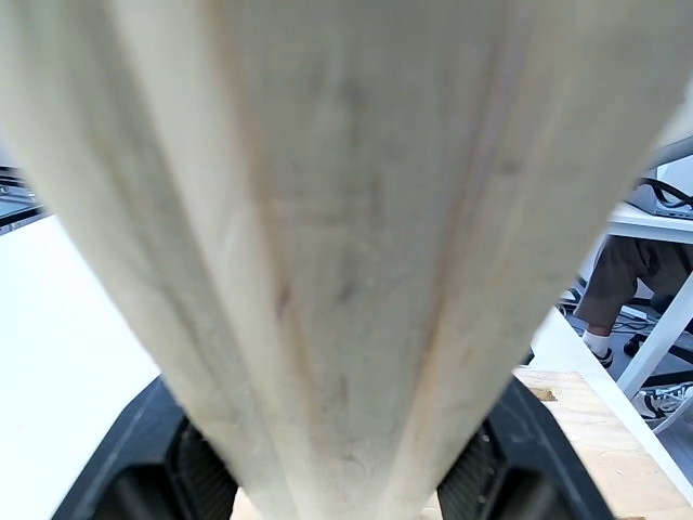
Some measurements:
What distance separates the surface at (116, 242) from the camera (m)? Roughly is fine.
I'd estimate 0.04m.
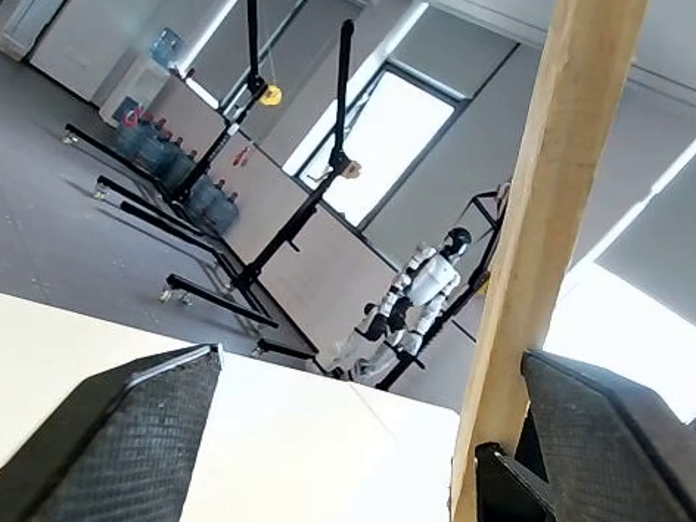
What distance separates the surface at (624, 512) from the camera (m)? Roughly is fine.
I'd estimate 0.06m.
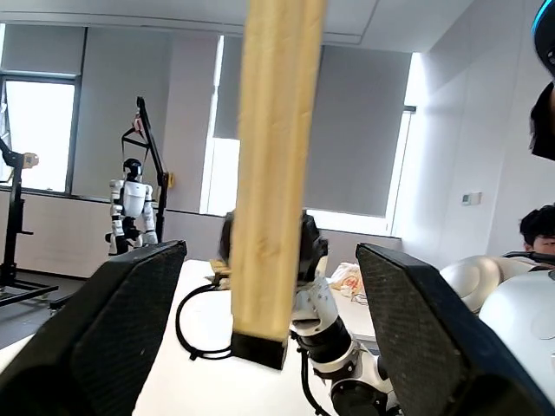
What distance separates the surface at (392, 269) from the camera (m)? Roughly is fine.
I'd estimate 0.07m.
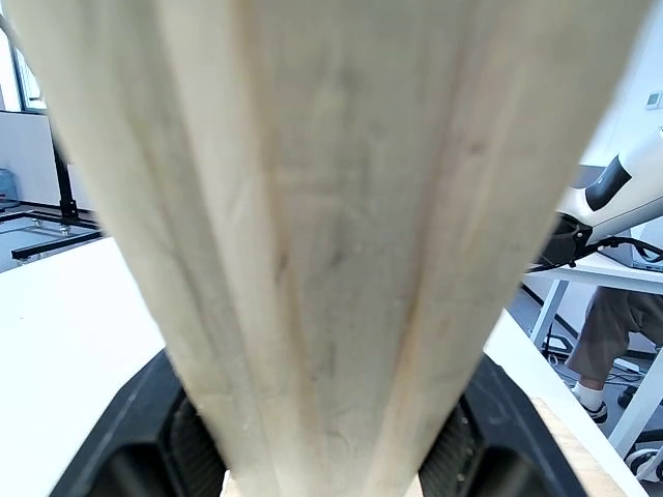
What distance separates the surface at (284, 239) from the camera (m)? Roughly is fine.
I'd estimate 0.04m.
